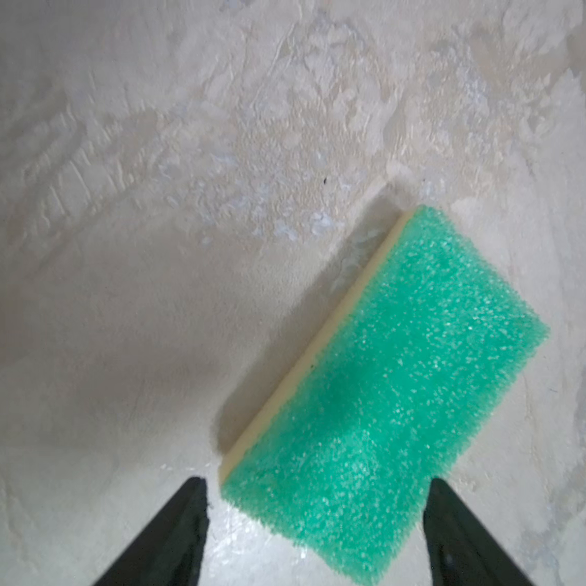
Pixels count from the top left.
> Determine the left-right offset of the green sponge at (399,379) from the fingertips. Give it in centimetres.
2.8 centimetres to the right
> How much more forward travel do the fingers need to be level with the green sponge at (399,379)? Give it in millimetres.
35 millimetres
